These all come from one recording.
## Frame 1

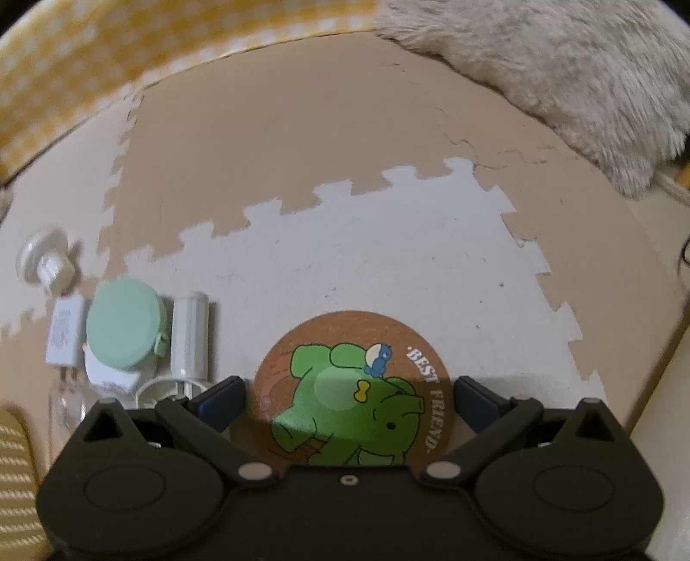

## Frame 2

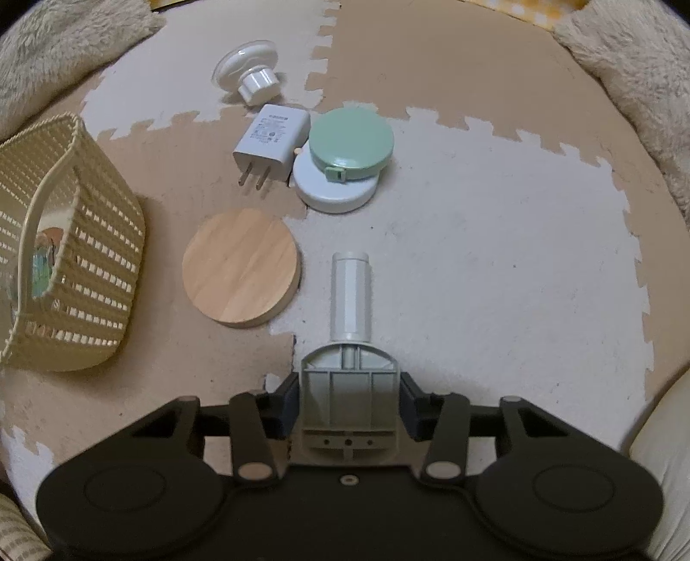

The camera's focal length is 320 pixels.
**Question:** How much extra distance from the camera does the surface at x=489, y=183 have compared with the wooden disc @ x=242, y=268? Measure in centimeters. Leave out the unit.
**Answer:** 3.7

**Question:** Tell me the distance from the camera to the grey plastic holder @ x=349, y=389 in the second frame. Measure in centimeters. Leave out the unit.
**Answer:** 14.0

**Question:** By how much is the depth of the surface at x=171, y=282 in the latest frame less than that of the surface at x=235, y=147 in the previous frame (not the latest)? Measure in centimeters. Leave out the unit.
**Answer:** 4.5

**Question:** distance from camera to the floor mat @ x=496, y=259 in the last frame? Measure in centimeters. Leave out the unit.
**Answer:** 18.7

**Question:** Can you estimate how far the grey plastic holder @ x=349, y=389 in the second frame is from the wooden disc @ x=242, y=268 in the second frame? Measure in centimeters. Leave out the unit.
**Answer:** 8.4

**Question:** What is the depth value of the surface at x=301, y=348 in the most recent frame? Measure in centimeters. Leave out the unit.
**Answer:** 17.1

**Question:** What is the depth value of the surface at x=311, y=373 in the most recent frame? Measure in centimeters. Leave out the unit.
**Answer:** 14.2

